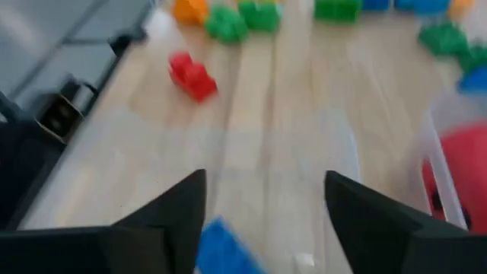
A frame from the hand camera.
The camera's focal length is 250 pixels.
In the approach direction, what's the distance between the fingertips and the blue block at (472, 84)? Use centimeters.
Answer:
~15.6 cm
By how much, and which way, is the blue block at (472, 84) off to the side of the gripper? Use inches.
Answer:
right 8.7 in
